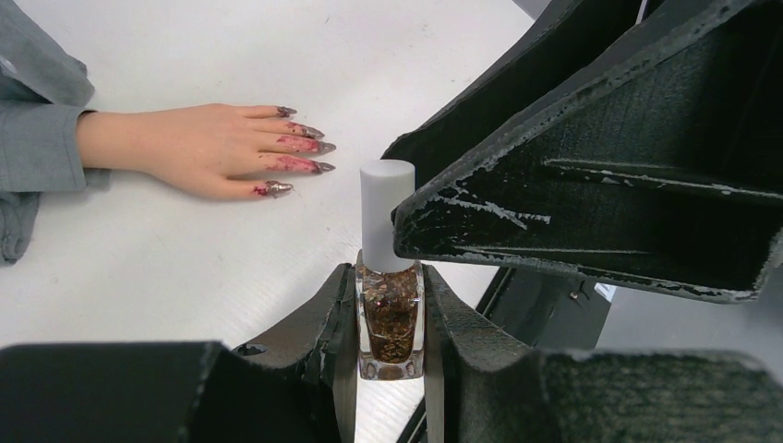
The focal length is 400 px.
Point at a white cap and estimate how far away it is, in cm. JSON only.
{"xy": [387, 174], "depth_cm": 10.8}
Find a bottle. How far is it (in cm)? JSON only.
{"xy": [390, 277], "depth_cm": 11.7}
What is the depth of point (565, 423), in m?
0.033
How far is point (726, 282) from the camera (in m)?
0.092
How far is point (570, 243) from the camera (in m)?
0.097
